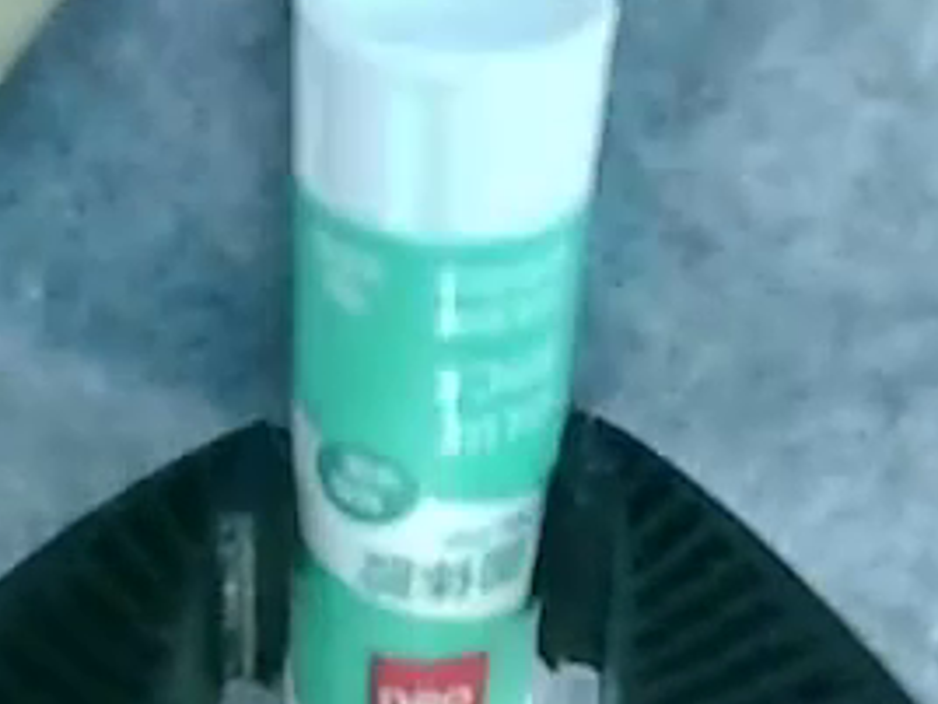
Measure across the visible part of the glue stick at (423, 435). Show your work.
True span ≈ 1.8 cm
Edge pixels: (294, 434), (557, 437)
Span in the image = √((557 - 294)² + (437 - 434)²) = 263 px
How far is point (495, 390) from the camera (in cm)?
10.2
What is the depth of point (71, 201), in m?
0.116
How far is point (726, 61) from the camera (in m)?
0.109
